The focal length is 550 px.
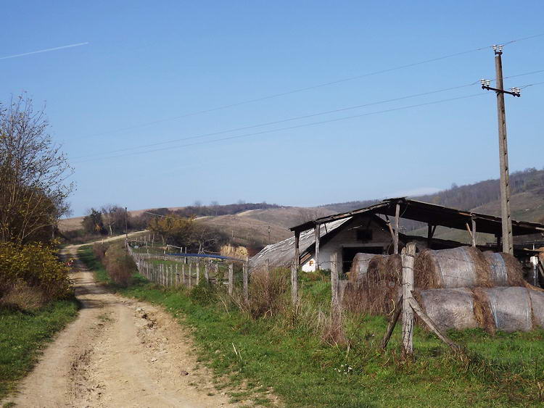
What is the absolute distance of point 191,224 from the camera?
79000mm

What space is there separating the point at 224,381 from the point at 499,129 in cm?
1426

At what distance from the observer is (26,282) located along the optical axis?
67.8 ft

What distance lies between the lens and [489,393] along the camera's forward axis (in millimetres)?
7562

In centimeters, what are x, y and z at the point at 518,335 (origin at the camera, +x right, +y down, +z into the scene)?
(558, 298, 1254)

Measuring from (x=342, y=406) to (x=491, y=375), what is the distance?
2.36 meters

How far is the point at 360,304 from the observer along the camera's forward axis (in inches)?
560

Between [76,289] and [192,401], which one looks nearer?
[192,401]

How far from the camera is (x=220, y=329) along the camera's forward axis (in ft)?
46.9

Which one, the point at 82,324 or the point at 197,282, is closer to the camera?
the point at 82,324

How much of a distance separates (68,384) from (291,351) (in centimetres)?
414

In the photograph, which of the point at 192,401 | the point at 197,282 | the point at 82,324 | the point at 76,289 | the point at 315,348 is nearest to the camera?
the point at 192,401

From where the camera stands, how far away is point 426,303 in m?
12.9

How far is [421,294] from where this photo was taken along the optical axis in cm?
1317

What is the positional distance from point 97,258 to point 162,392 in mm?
58916

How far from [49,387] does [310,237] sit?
2657cm

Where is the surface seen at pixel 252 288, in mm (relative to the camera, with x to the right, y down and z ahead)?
(-502, 2217, 14492)

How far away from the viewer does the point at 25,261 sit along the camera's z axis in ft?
67.3

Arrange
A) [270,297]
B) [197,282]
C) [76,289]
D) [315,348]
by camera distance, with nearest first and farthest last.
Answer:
[315,348]
[270,297]
[197,282]
[76,289]

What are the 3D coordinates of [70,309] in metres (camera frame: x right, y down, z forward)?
(-7.62, 3.98, 21.00)

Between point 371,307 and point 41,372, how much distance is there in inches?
309

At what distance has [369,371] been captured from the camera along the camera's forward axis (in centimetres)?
899
